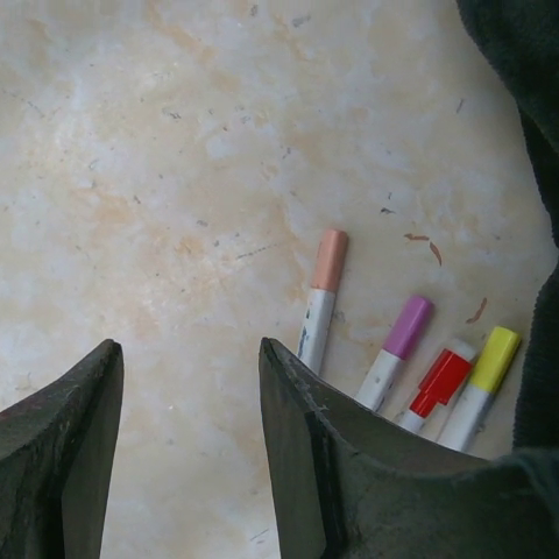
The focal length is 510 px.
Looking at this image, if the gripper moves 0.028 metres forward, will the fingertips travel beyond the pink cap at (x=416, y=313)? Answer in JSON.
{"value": false}

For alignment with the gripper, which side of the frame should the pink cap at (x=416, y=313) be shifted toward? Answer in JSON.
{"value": "left"}

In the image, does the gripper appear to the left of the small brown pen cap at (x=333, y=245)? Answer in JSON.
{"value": true}

